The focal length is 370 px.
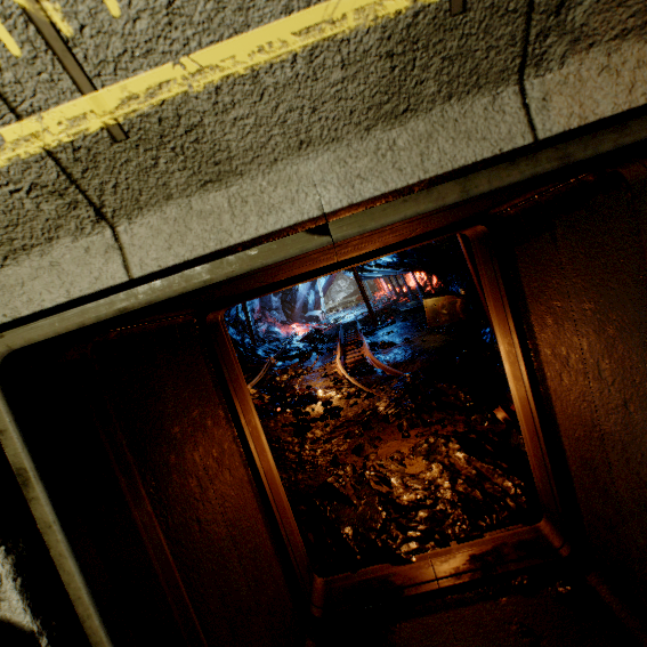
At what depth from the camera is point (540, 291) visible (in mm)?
1947

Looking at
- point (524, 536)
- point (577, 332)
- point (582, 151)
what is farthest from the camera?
point (524, 536)

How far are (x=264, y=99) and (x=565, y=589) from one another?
120 inches

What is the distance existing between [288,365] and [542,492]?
10027mm

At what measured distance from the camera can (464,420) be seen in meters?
4.69

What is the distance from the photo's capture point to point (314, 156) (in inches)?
28.9

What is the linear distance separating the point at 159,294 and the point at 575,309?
176 centimetres

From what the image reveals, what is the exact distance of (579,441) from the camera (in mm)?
2001

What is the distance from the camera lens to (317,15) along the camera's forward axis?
581 mm

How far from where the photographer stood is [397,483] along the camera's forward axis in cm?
375

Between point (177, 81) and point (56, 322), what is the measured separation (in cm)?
65

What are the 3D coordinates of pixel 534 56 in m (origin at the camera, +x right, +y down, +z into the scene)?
(0.38, -0.48, 0.67)

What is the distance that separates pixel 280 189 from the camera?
2.44 ft

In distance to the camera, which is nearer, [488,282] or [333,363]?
[488,282]

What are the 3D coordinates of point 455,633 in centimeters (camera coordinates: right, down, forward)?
(82, 193, 220)

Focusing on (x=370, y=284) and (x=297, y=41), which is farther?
(x=370, y=284)

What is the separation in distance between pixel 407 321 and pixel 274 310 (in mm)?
11252

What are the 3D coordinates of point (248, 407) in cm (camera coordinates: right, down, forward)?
(-55, 61, 264)

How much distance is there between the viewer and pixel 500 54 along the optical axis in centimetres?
66

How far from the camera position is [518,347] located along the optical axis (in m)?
2.30

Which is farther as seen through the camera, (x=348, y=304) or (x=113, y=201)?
(x=348, y=304)

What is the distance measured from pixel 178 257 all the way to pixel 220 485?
163 centimetres

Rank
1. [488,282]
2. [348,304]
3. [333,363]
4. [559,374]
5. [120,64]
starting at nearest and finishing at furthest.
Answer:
[120,64] < [559,374] < [488,282] < [333,363] < [348,304]
